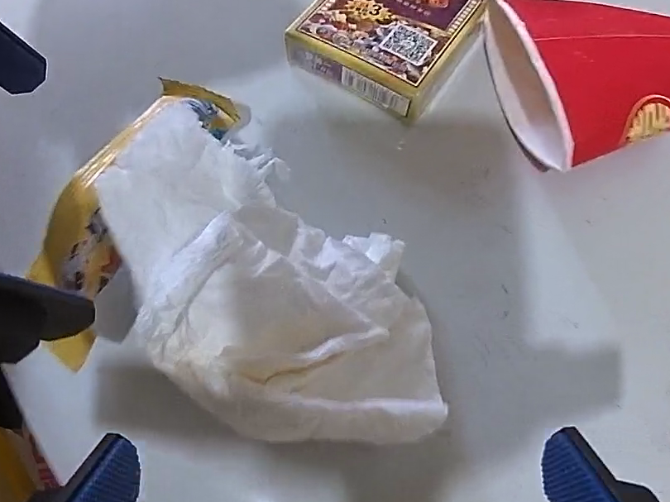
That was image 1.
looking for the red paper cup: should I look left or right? right
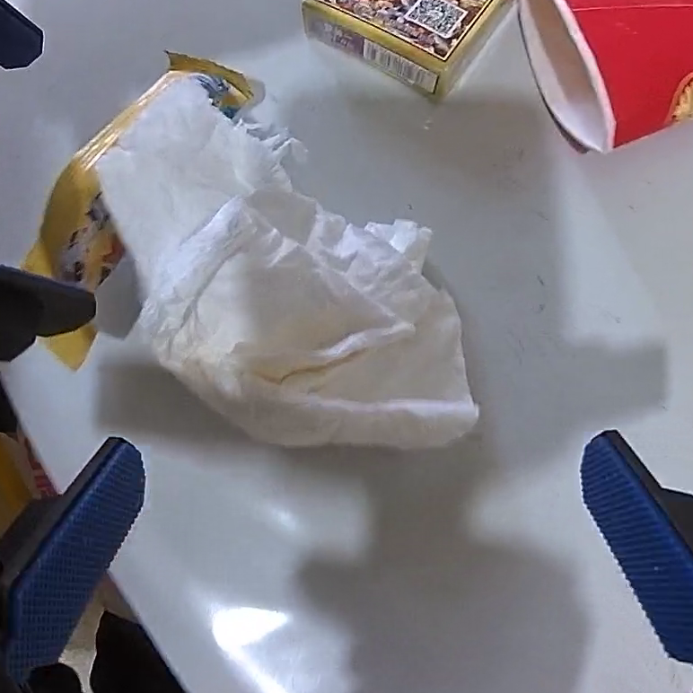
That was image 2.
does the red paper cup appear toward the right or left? right
